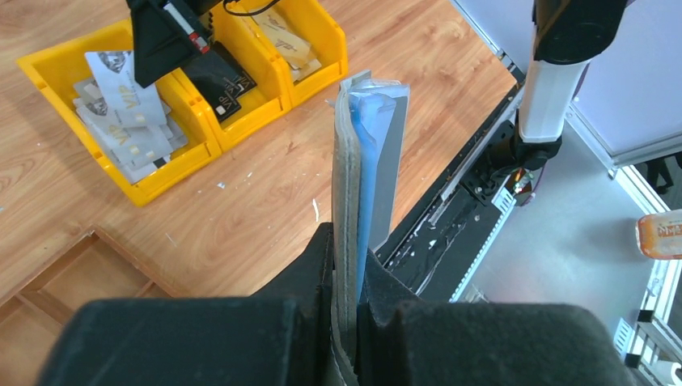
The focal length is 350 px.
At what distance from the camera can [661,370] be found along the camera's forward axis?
2.238 feet

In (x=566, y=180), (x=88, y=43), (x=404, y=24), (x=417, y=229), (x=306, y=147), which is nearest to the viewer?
(x=88, y=43)

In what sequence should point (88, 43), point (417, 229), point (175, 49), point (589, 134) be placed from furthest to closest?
point (589, 134) > point (417, 229) > point (88, 43) > point (175, 49)

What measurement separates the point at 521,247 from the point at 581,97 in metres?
0.417

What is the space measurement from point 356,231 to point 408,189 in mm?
515

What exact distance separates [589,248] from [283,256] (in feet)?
2.103

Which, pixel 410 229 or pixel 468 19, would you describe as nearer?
pixel 410 229

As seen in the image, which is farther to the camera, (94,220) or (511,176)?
(511,176)

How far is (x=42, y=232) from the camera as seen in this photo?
0.393 m

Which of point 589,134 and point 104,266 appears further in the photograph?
point 589,134

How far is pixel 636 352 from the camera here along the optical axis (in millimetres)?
686

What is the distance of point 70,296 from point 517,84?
0.865 metres

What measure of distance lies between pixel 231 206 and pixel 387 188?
1.107 feet

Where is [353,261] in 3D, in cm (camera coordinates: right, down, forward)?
(0.3, 1.6, 8.2)

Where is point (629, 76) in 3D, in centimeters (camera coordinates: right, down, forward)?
(59.5, -24.0, 70.2)

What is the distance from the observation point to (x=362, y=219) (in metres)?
0.080

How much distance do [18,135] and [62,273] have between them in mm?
170

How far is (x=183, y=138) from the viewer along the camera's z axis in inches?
18.25

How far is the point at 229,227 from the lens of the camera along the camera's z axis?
46.7cm

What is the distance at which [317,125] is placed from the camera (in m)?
0.553

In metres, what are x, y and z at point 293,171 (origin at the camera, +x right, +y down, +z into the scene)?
(-0.070, -0.032, 0.519)

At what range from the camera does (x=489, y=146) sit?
0.669 m

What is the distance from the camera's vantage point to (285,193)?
506 millimetres
